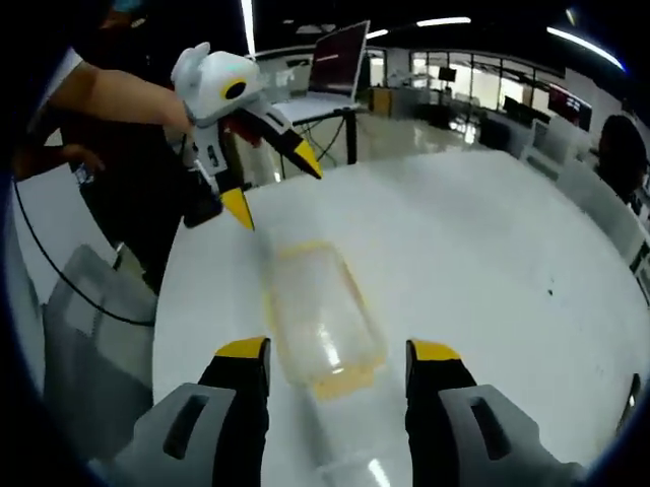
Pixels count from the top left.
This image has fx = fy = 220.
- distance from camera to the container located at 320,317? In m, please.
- 0.235 metres
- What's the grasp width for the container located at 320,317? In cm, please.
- 11.0 centimetres
